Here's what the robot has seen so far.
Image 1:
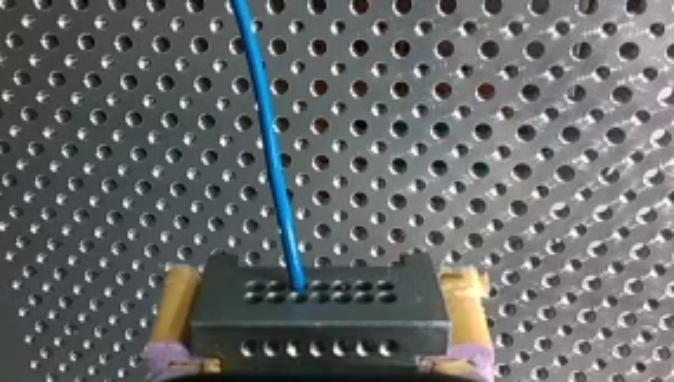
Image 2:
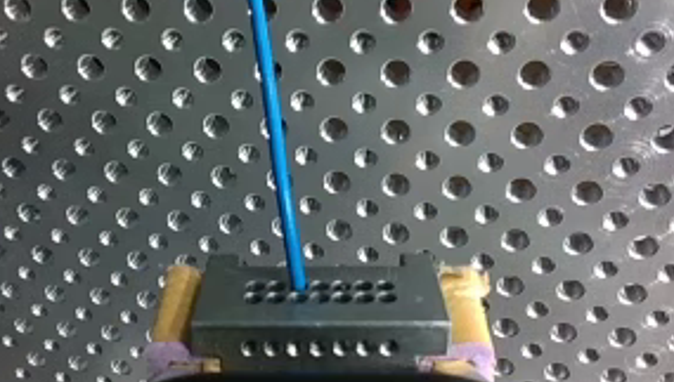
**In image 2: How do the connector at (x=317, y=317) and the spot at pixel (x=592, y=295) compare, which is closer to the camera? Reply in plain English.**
Looking at the connector at (x=317, y=317) and the spot at pixel (x=592, y=295), the camera sits closer to the connector at (x=317, y=317).

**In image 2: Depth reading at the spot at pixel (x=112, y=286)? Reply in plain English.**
In camera coordinates, the spot at pixel (x=112, y=286) has a depth of 28.4 cm.

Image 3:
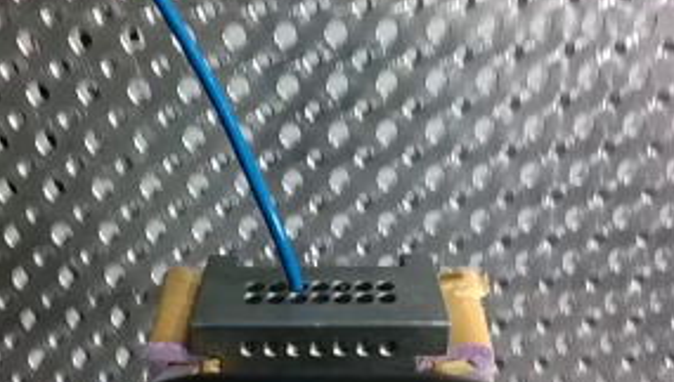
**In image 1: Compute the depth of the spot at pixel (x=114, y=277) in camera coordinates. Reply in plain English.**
The z-distance from the camera to the spot at pixel (x=114, y=277) is 41.7 cm.

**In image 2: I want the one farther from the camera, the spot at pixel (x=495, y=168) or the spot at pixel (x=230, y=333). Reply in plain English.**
Between the spot at pixel (x=495, y=168) and the spot at pixel (x=230, y=333), the object deeper in the scene is the spot at pixel (x=495, y=168).

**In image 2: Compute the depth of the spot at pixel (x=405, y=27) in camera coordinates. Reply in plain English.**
From where the picture was taken, the spot at pixel (x=405, y=27) is about 21.0 cm away.

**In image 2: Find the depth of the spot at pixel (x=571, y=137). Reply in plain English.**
The distance between the lens and the spot at pixel (x=571, y=137) is 22.0 cm.

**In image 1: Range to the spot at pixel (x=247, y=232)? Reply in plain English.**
From where the picture was taken, the spot at pixel (x=247, y=232) is about 39.2 cm away.

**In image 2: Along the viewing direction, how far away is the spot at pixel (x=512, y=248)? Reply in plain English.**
In camera coordinates, the spot at pixel (x=512, y=248) has a depth of 24.7 cm.

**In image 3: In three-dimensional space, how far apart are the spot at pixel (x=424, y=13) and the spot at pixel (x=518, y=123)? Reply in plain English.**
The distance from the spot at pixel (x=424, y=13) to the spot at pixel (x=518, y=123) is 6.0 cm.

